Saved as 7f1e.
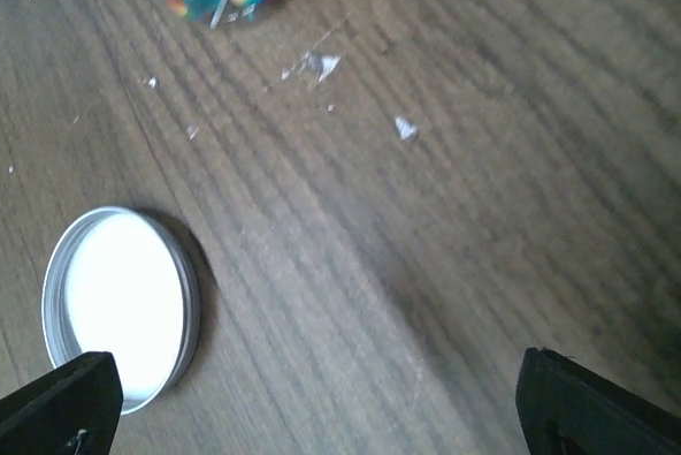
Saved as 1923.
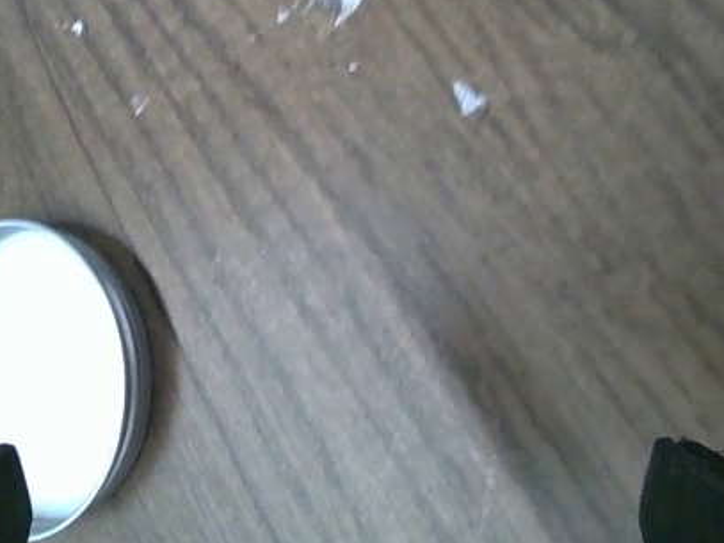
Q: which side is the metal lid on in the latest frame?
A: left
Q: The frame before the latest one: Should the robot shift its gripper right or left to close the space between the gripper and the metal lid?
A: left
